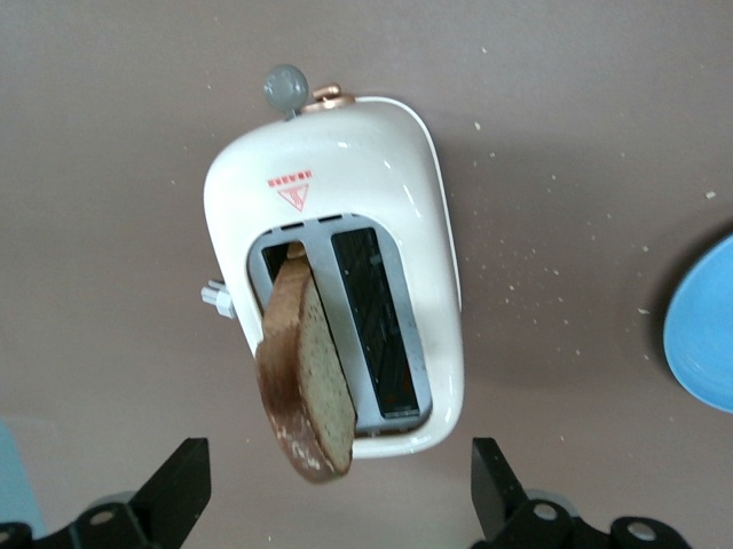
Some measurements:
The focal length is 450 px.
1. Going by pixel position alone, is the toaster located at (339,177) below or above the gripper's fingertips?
The toaster located at (339,177) appears above the gripper's fingertips in the camera image.
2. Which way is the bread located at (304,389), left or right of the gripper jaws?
In the photo, the bread located at (304,389) is found to the left of the gripper.
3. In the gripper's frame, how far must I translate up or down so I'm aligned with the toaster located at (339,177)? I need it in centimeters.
The up/down move of the end effector in its own frame that lines it up with the toaster located at (339,177) is 10.8 cm up.
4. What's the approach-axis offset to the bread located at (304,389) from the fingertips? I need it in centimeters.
Moving straight along its axis, the tool tip reaches the level of the bread located at (304,389) after 4.0 cm.
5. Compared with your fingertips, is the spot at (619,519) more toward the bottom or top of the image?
The spot at (619,519) is nearer the bottom of the image than the fingertips.
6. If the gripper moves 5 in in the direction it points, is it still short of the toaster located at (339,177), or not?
no
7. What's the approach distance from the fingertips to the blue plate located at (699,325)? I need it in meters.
The forward distance from the fingertips along the gripper's axis to the blue plate located at (699,325) is 0.229 m.
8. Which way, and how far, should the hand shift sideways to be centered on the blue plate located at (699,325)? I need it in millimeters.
Lining my fingers up with the blue plate located at (699,325) takes a sideways move of 303 mm right.
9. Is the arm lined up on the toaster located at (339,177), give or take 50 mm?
no
